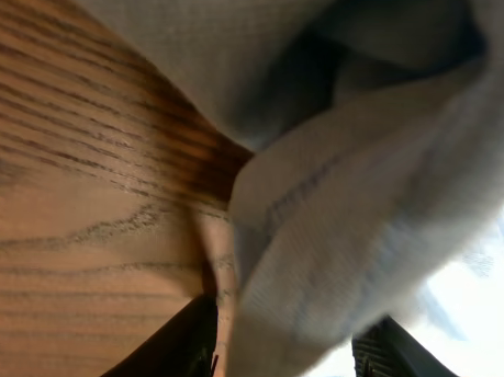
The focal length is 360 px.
Q1. The gripper tips — how far from the fabric near (x=400, y=94), in millimetres?
A1. 64 mm.

